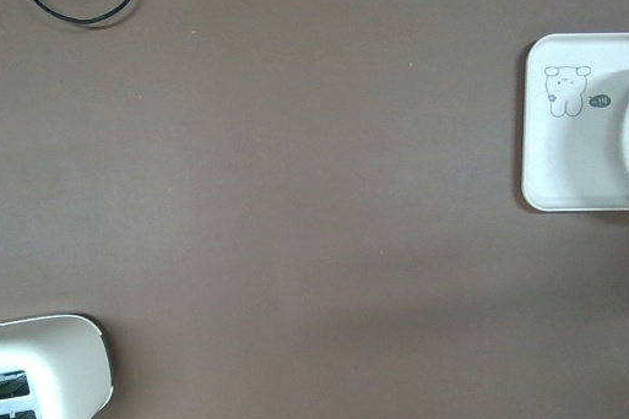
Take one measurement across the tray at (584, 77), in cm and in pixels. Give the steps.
True span ≈ 22.0 cm
Edge pixels: (587, 34), (587, 210)
Apparent span = 210 - 34 = 176 px
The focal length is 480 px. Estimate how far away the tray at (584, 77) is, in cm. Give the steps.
Distance from the camera = focal length · true span / apparent span = 480 · 22.0 / 176 = 60.0 cm
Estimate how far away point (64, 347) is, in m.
0.522
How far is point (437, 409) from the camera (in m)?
0.648
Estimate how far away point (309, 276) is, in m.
0.625
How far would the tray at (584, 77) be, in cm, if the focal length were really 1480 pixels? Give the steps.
Distance from the camera = focal length · true span / apparent span = 1480 · 22.0 / 176 = 185.0 cm
